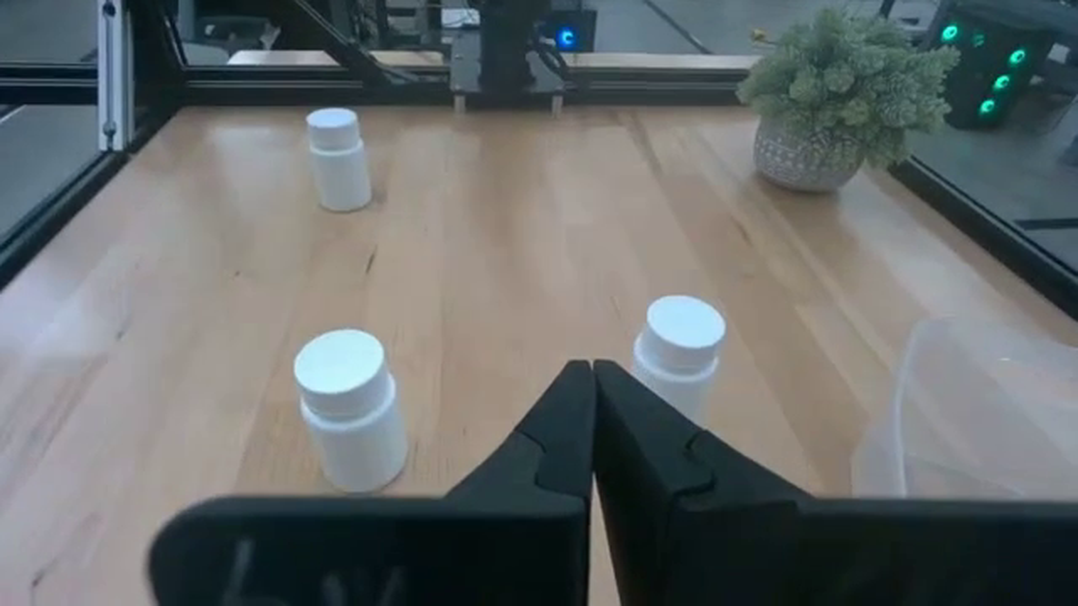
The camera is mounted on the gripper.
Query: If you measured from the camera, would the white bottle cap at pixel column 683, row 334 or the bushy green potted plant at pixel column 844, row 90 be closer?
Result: The white bottle cap
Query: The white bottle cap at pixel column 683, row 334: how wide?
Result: Approximately 3.3 cm
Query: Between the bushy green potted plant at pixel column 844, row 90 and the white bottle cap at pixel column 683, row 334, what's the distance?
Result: Approximately 28.6 cm
